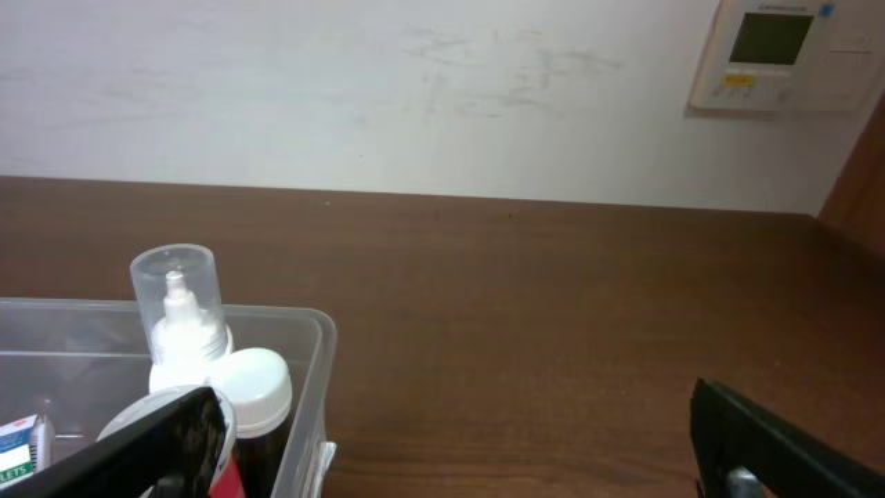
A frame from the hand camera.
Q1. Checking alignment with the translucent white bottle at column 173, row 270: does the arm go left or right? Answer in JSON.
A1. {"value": "left"}

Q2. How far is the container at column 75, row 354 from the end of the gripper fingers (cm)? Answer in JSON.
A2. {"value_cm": 24.3}

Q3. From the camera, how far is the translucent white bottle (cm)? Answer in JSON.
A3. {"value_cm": 17.9}

